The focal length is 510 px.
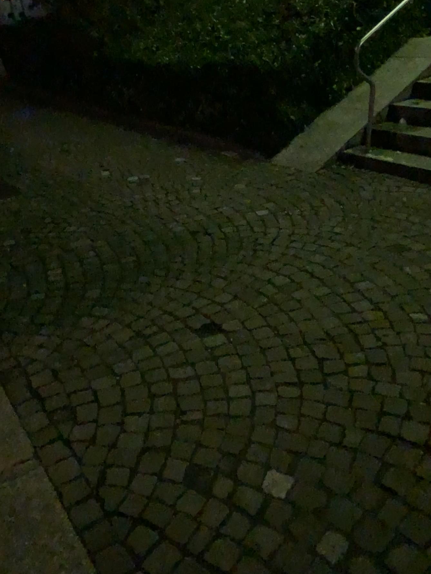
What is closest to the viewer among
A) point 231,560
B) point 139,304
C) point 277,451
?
point 231,560

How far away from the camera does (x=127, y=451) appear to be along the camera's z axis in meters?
1.81

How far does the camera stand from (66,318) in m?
2.69

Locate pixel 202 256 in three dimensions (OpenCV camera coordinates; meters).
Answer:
(-0.08, -0.19, 3.19)

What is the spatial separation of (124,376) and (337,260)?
1463 mm

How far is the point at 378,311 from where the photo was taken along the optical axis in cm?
245

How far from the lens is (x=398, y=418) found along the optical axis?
73.1 inches

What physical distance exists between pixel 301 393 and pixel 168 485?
639mm

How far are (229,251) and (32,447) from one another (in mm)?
1754

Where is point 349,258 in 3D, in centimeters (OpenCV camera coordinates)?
(79, -17, 301)

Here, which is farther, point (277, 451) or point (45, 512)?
point (277, 451)

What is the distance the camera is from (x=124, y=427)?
6.30 ft

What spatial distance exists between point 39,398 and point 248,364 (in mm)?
878

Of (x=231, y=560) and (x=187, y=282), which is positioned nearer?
(x=231, y=560)

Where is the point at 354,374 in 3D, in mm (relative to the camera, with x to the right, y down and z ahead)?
(564, 355, 2075)

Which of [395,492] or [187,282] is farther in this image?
[187,282]

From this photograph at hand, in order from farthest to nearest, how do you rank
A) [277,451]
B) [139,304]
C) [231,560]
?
[139,304]
[277,451]
[231,560]

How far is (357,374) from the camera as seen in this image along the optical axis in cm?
207

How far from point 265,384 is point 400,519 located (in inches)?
28.7

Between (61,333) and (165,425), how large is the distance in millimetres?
915

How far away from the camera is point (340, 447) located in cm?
176

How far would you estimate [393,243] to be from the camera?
3.17 m

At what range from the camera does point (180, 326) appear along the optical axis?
252cm
